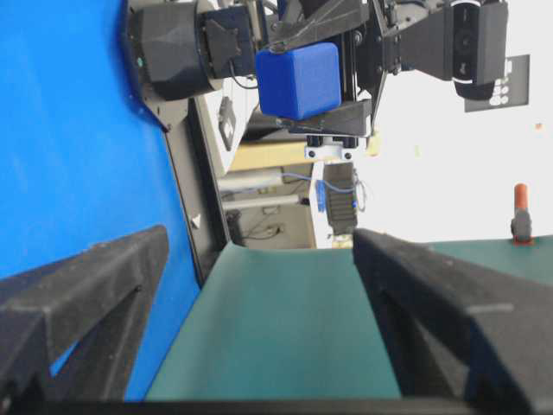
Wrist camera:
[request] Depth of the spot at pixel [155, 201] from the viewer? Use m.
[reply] 0.734 metres.
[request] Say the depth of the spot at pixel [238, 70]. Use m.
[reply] 0.728 metres.
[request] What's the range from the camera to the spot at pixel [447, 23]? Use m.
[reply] 0.406 metres.
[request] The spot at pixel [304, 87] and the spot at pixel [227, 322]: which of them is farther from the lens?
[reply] The spot at pixel [227, 322].
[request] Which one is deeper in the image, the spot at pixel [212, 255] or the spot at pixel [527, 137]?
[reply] The spot at pixel [527, 137].
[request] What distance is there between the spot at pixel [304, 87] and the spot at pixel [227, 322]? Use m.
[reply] 0.529 metres.
